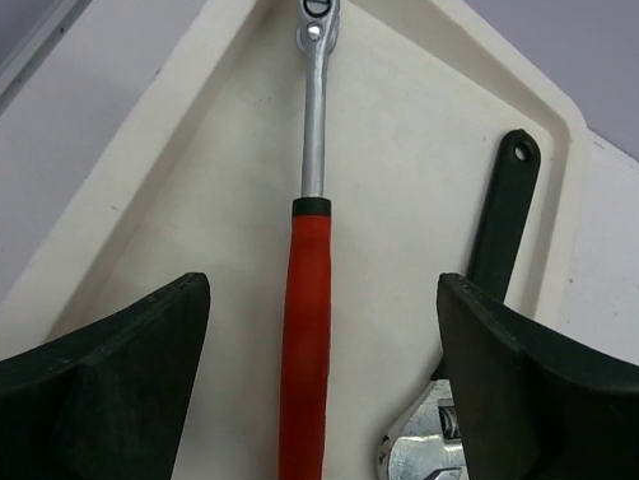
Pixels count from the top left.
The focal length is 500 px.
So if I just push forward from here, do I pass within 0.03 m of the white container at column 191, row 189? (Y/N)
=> N
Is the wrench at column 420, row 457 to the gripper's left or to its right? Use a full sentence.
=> Measured against the claw, the wrench at column 420, row 457 lies right.
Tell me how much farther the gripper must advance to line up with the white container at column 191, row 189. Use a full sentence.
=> The white container at column 191, row 189 lies ahead of the gripper tips, along the gripper axis, by 0.051 m.
